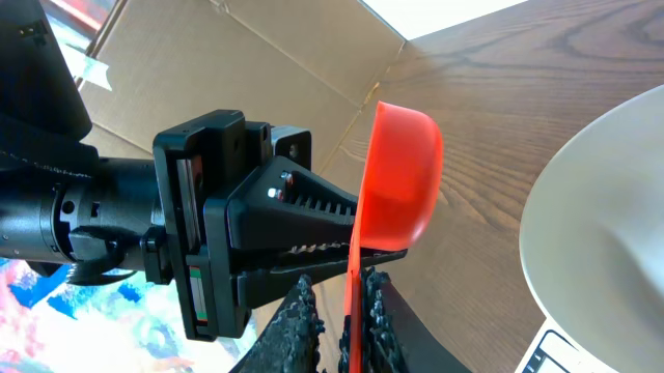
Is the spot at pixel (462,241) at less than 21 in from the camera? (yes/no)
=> Yes
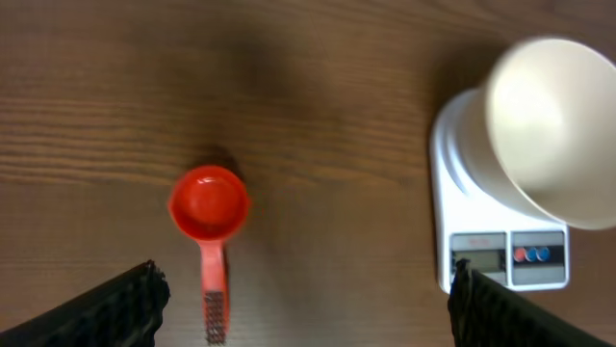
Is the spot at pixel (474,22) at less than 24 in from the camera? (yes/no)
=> Yes
